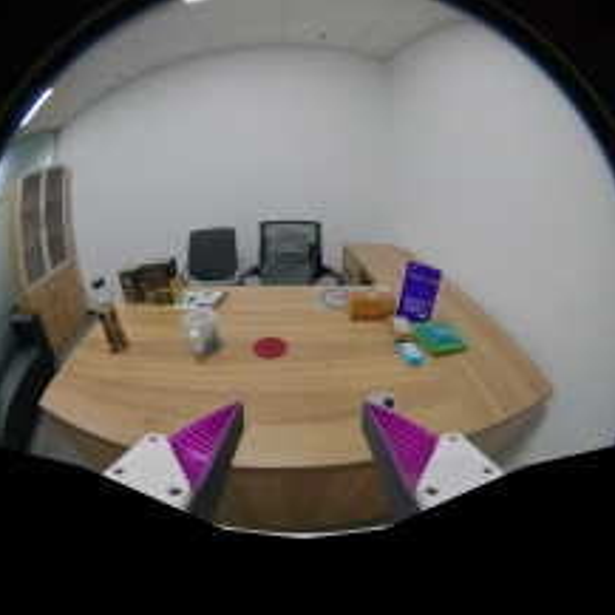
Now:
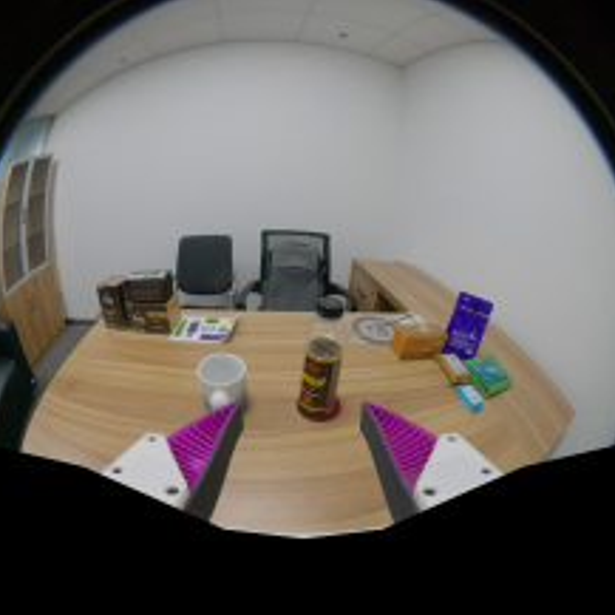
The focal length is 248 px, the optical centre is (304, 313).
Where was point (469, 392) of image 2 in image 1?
[408, 347]
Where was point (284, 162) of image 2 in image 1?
[279, 159]
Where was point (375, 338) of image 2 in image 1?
[335, 304]
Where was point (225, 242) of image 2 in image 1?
[229, 233]
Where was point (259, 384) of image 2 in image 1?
[231, 333]
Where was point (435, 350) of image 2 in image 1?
[384, 312]
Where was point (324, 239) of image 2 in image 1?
[316, 227]
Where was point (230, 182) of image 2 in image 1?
[232, 180]
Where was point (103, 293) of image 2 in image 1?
[123, 277]
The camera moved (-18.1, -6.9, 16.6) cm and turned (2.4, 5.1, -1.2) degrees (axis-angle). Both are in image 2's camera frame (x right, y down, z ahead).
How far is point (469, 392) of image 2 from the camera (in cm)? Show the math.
Match in image 1: (408, 347)
Lens distortion: too large to triangulate
Depth by eye ≈ 48.7 cm
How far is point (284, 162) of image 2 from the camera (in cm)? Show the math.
Match in image 1: (279, 159)
Lens distortion: too large to triangulate
Depth by eye ≈ 152.0 cm
